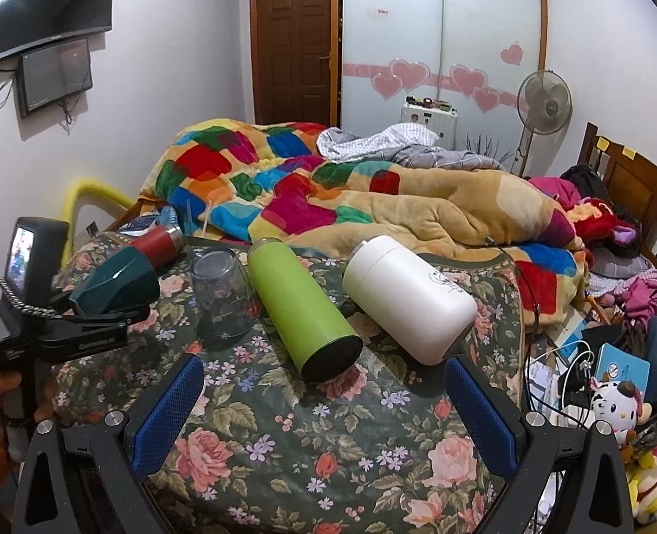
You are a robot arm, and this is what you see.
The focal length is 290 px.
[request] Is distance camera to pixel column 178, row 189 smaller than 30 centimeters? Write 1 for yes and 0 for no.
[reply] 0
